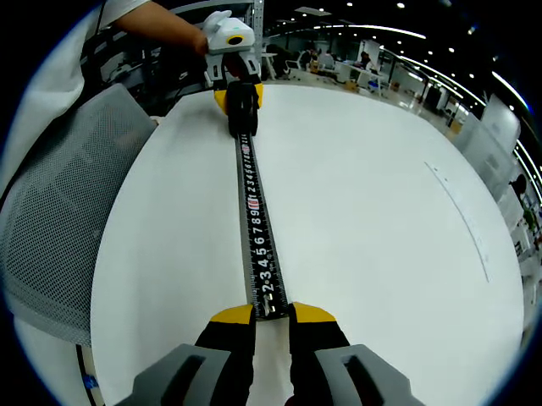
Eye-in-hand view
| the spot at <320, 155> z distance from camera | 9 in |
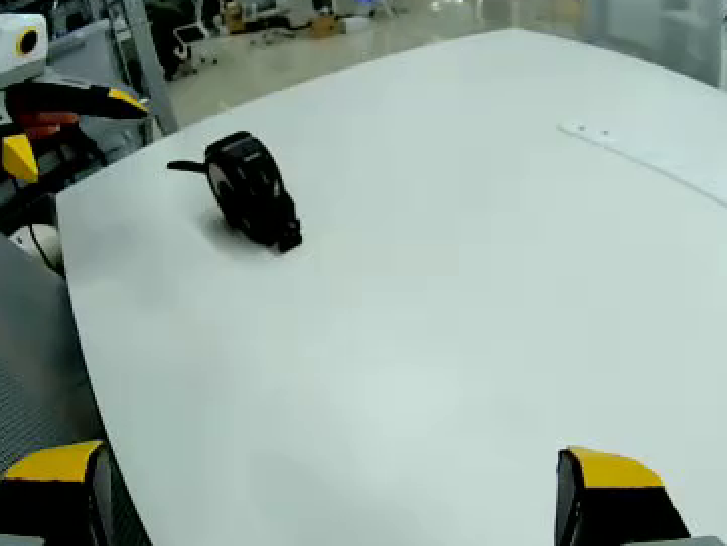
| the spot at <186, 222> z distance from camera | 16 in |
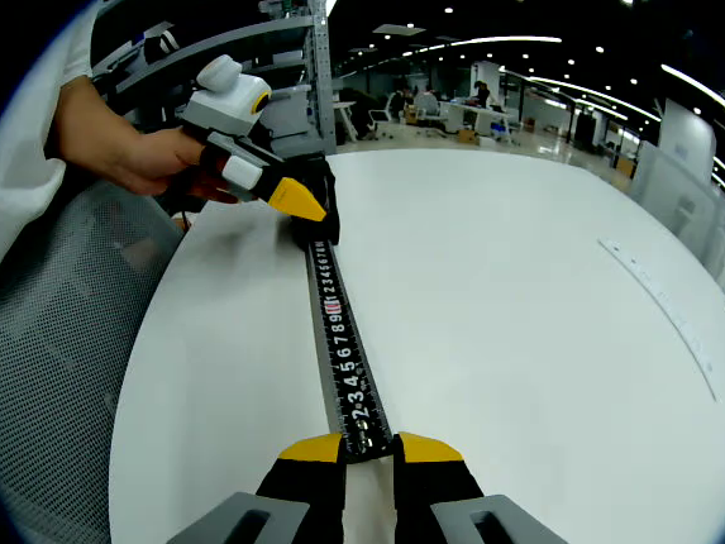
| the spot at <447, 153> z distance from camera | 23 in |
